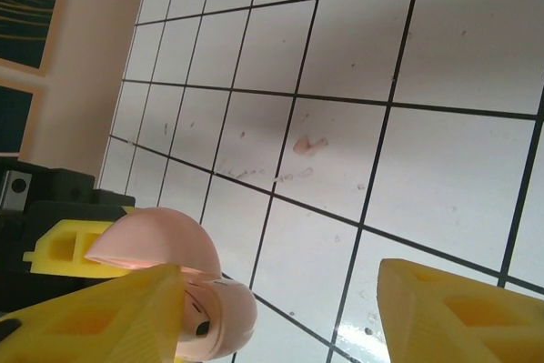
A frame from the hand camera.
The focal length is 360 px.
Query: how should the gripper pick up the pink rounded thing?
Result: Center the fingers on opposite sides of it and close gently, since its smooth curved surface could slip.
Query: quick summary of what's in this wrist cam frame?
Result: Yellow gripper fingers are over a white tiled surface with dark grid lines, with a shiny pink rounded object with a face-like print near the left finger and framed dark panels at the upper left.
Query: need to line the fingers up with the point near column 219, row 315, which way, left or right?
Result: left
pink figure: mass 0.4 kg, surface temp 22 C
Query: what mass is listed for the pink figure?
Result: 0.4 kg
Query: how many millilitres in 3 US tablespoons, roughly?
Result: 3 US tablespoons is about 44 mL.
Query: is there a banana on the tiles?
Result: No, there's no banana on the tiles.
